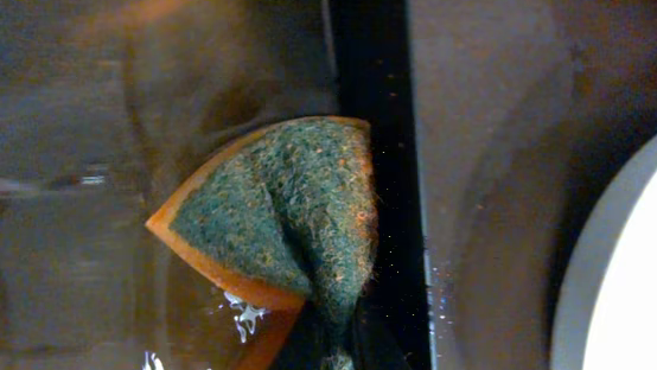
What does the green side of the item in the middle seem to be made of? It seems to be made of rough, fibrous scouring material.
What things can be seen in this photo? A green and orange sponge held at the bottom edge, a wet brown surface, a black strip, and part of a round white object on the right.
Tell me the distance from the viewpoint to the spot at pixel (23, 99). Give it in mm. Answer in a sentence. The camera is 97 mm from the spot at pixel (23, 99).
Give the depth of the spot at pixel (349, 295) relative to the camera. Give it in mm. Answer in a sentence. I'd say 90 mm.
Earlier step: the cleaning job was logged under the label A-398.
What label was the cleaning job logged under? The cleaning job was logged under the label A-398.
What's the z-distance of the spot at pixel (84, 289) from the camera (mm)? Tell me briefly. About 103 mm from the camera.
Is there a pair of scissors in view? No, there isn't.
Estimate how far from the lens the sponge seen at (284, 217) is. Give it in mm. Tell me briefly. About 99 mm from the camera.
